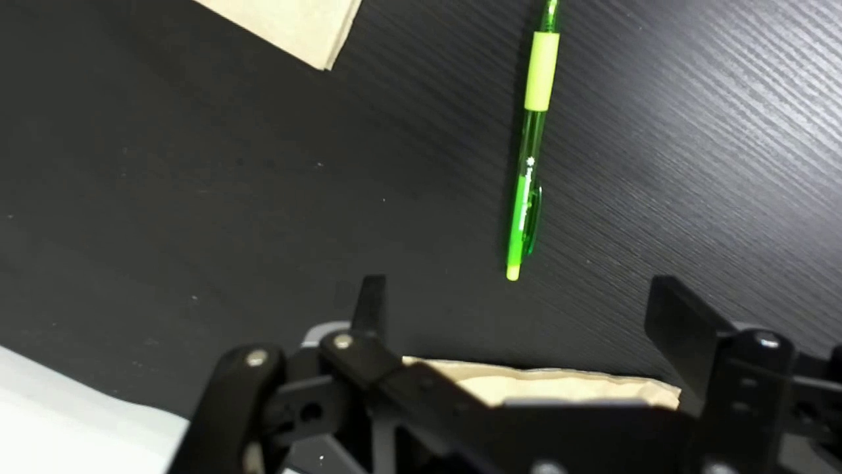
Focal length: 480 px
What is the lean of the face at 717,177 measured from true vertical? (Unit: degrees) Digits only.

90

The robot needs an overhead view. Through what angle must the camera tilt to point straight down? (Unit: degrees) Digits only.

27

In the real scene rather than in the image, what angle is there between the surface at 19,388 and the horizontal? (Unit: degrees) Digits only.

7

